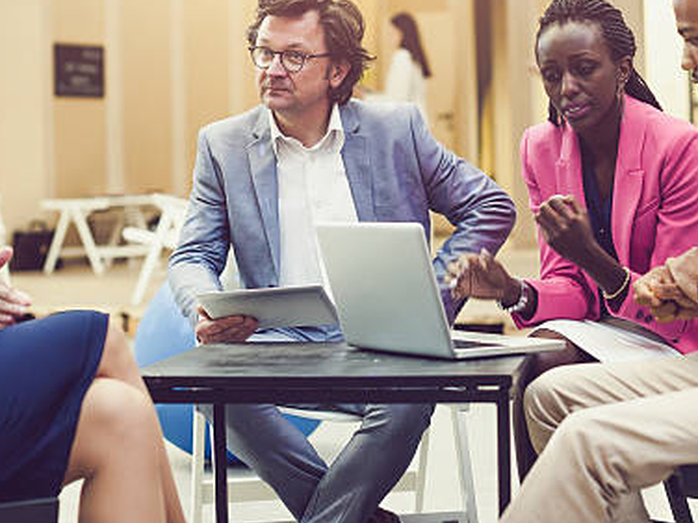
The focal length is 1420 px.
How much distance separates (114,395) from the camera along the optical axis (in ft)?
7.31

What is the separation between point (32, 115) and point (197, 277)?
9.09 metres

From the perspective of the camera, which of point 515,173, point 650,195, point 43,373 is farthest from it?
point 515,173

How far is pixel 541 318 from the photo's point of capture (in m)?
3.16

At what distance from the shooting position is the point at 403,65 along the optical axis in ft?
38.0

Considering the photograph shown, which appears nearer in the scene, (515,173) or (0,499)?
(0,499)

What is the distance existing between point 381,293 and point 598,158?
950 mm

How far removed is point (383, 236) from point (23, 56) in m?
9.95

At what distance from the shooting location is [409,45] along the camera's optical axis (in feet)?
38.3

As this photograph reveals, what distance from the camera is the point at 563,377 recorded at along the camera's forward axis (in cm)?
265

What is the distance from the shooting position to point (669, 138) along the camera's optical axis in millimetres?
3136

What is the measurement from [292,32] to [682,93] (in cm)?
721

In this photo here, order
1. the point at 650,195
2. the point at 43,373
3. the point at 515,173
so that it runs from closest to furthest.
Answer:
the point at 43,373 → the point at 650,195 → the point at 515,173

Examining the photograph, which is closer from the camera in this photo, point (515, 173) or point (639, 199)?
point (639, 199)

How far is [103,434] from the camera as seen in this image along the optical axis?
221 cm

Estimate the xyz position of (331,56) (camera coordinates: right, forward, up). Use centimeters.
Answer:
(-4, 331, 48)

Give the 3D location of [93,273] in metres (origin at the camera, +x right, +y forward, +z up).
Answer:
(-2.08, 11.51, -0.10)

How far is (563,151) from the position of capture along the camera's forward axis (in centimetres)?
323

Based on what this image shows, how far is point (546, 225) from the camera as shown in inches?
108

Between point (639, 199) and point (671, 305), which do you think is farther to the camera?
point (639, 199)

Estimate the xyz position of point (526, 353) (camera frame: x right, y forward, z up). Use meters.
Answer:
(0.31, 2.52, -0.16)

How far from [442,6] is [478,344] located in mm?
13211

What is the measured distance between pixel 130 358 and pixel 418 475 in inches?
61.8
